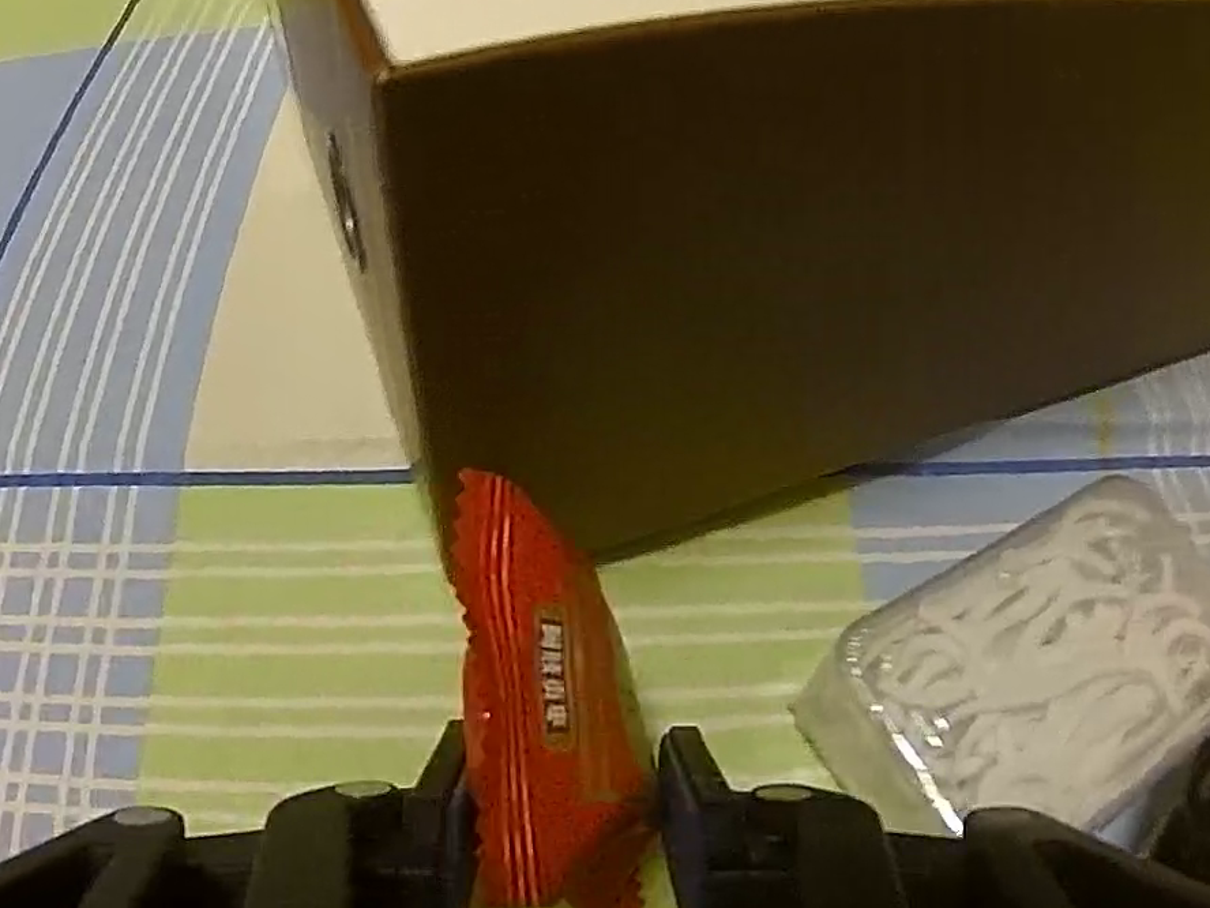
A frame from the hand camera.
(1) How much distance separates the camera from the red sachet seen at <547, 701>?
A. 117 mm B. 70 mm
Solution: A. 117 mm
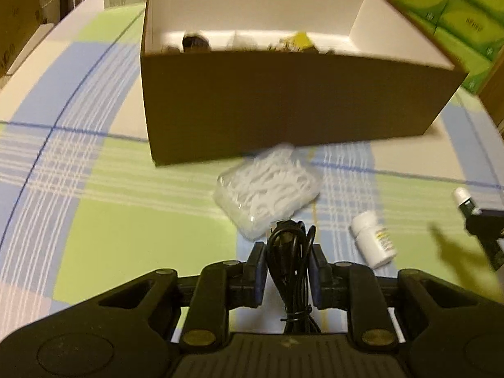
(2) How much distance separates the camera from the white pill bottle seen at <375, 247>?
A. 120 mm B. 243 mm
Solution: B. 243 mm
